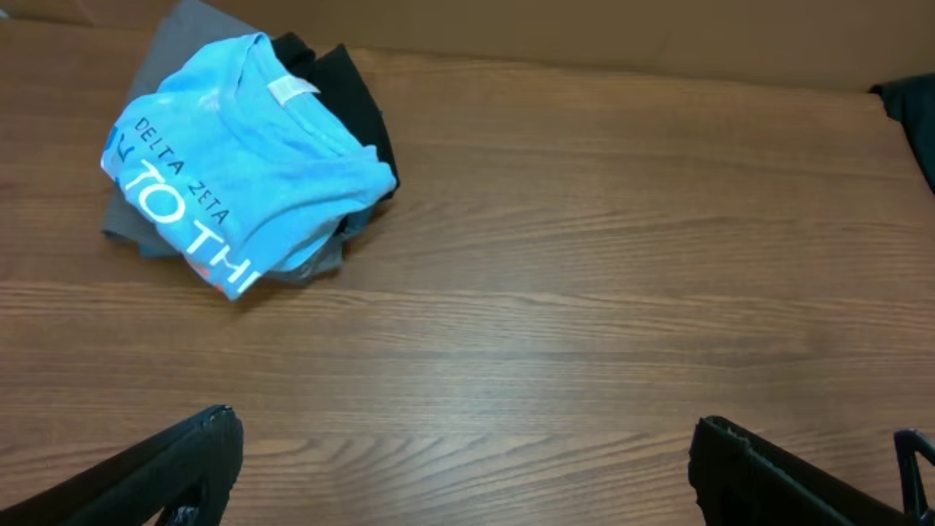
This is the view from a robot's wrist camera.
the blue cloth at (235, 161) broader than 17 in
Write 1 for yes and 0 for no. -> 0
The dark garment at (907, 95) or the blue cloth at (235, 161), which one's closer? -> the blue cloth
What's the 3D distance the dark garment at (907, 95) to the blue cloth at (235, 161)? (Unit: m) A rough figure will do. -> 1.05 m
